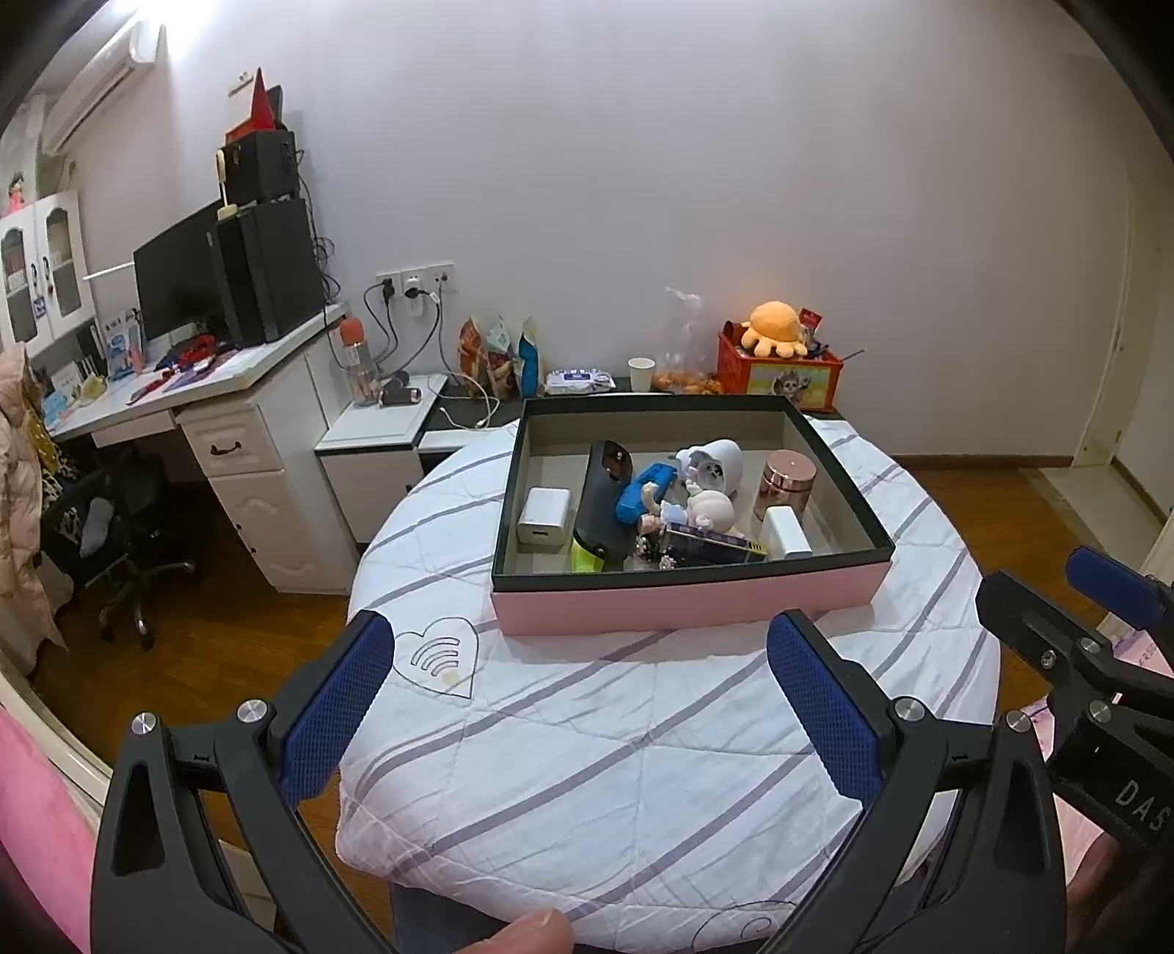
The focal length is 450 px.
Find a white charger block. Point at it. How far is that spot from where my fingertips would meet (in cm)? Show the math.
Where the fingertips would meet: pixel (575, 601), depth ≈ 13.1 cm
White charger block: pixel (543, 514), depth ≈ 36.4 cm
Ahead = object depth − fingertip depth = 36.4 − 13.1 = 23.3 cm
Right of the fingertips ≈ -2.7 cm
Down from the fingertips ≈ -1.0 cm
Straight-line distance = √(ahead² + right² + down²) = √(23.3² + (-2.7)² + (-1.0)²) = 23.5 cm
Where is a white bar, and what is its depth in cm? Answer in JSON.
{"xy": [786, 532], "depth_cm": 30.6}
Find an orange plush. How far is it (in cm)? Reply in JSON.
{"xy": [774, 328], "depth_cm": 108.5}
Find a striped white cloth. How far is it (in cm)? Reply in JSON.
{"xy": [624, 734], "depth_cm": 23.6}
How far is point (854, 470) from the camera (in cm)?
42.5
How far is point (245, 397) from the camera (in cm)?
80.8
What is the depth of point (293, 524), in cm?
103.4
